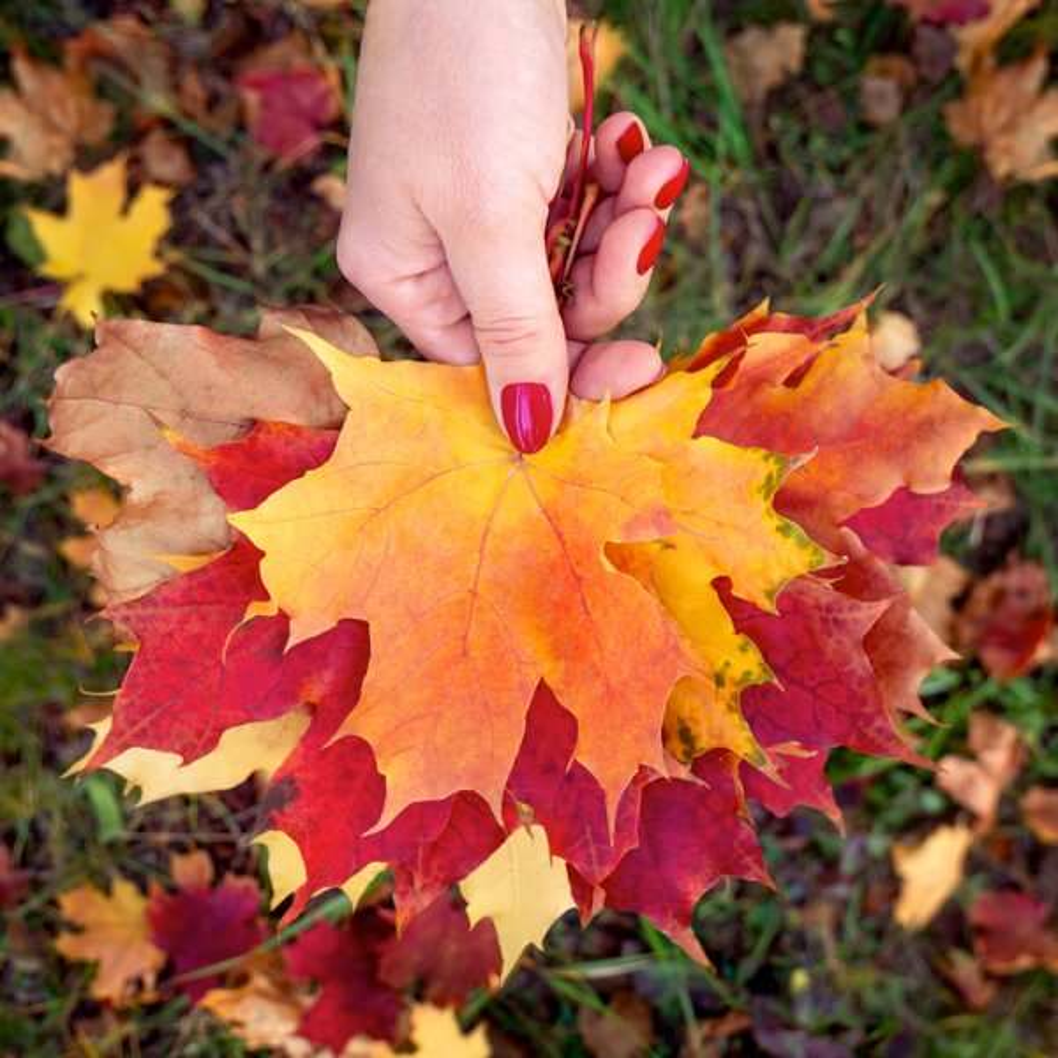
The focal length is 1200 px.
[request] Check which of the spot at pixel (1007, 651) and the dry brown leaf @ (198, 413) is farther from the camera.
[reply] the spot at pixel (1007, 651)
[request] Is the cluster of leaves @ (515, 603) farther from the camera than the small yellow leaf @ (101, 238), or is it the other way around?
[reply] the small yellow leaf
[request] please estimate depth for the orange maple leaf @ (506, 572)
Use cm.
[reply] 25.8cm
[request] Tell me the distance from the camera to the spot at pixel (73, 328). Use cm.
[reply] 47.6cm
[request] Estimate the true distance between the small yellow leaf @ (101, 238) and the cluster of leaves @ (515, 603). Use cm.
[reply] 28.2cm
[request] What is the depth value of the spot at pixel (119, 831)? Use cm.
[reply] 45.5cm
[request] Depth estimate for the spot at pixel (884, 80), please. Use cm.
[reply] 48.3cm
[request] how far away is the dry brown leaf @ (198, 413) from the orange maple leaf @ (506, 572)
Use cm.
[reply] 7.8cm
